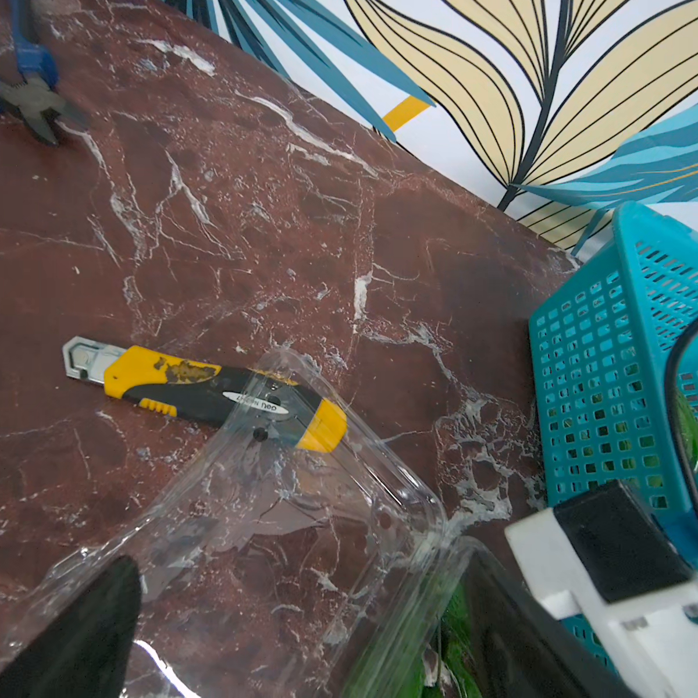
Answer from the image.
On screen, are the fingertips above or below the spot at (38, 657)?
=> Above.
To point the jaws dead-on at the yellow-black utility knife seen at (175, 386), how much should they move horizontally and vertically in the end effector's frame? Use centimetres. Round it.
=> Left: 7 centimetres; down: 2 centimetres.
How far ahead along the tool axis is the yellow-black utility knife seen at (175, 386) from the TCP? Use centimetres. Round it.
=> 11 centimetres.
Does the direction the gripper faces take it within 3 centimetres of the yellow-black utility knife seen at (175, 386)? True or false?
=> False.
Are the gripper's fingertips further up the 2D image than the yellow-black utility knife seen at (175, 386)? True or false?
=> False.
